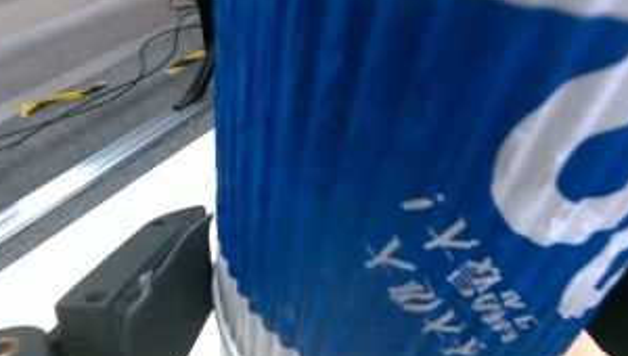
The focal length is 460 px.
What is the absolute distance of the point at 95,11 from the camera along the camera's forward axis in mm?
2014

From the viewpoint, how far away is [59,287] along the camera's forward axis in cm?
41.7

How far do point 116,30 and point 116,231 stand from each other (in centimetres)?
175.0

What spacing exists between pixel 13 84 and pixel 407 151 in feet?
6.346

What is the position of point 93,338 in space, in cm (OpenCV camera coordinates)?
(-3.2, 2.3, 6.7)

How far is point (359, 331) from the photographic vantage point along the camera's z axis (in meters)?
0.062

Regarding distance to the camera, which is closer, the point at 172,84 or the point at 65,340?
the point at 65,340

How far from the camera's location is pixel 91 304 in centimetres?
6.7

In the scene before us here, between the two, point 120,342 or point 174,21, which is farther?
point 174,21

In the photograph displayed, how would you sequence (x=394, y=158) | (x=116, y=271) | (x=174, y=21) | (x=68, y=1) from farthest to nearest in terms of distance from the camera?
(x=174, y=21) > (x=68, y=1) > (x=116, y=271) > (x=394, y=158)

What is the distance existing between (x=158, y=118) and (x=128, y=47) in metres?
0.497

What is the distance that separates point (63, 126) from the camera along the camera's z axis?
1.527 meters

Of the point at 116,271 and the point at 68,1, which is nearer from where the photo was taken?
the point at 116,271

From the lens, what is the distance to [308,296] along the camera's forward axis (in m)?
0.062

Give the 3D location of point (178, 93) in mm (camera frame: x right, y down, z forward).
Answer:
(-484, -305, 1700)

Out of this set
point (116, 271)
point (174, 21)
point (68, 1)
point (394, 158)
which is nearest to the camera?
point (394, 158)

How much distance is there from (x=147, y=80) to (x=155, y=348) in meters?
1.809

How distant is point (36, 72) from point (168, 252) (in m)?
1.935

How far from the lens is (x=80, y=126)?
1.533 metres

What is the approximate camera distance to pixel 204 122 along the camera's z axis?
158.2 cm

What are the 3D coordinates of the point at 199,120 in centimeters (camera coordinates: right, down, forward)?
(-38.3, -19.4, 158.7)

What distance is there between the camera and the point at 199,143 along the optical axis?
0.561 m

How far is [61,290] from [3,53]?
5.604 feet
